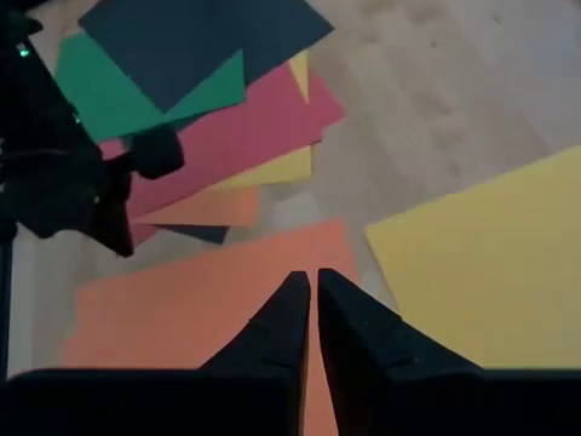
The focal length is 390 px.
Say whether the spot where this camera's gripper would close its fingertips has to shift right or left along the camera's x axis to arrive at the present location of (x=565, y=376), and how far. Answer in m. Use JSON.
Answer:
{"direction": "right", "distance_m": 0.019}

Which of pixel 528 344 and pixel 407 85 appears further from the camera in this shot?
pixel 407 85

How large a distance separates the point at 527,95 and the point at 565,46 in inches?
2.66

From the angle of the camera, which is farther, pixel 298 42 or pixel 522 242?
pixel 298 42

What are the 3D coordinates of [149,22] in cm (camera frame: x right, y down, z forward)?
(-20.8, -28.8, 56.6)

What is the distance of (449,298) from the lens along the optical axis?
32.8 centimetres

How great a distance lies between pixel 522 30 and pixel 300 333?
18.56 inches

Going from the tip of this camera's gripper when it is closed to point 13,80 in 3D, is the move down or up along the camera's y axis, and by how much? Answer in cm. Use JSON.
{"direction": "up", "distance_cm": 11.1}

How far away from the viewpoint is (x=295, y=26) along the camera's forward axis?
493 millimetres

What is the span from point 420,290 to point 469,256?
5.0 centimetres

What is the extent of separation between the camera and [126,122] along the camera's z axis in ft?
1.637

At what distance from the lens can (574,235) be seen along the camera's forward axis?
32.6 cm

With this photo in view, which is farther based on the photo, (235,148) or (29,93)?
(235,148)

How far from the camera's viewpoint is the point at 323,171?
403 millimetres

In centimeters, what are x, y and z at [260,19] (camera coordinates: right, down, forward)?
(-4.0, -25.9, 51.2)

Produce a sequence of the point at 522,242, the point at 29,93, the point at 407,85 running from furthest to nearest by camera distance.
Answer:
the point at 407,85 → the point at 522,242 → the point at 29,93

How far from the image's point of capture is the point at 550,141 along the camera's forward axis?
0.362 m

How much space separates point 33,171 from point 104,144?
248 millimetres

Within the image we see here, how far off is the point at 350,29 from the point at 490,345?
0.371m

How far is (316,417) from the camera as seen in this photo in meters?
0.312

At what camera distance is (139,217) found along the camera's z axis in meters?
0.434

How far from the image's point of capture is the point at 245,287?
0.371 meters

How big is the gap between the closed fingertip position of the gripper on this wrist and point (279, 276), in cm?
26.2

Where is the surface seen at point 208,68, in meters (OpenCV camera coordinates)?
(-0.106, -0.193, 0.501)

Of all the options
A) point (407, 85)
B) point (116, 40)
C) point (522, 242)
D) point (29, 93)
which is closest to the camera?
point (29, 93)

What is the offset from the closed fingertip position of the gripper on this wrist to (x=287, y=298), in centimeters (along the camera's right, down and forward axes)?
(-0.6, -0.2, -2.6)

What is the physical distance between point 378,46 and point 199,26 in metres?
0.252
